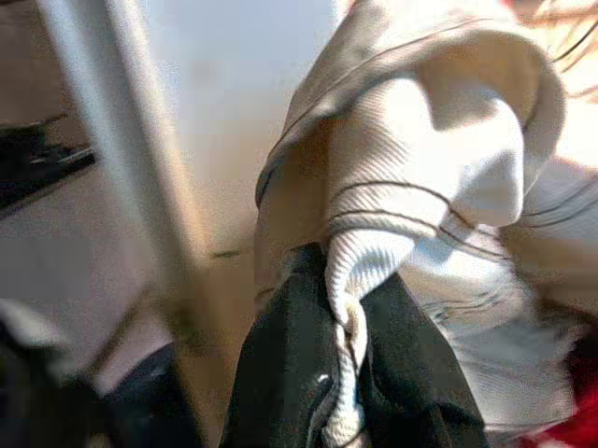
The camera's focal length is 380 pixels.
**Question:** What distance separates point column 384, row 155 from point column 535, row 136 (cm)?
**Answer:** 5.7

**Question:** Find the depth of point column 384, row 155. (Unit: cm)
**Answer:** 7.1

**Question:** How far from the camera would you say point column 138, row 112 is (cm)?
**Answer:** 25.2

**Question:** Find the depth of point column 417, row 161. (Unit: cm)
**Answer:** 7.2

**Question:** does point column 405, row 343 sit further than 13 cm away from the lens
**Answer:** no

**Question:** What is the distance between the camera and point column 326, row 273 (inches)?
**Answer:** 2.7

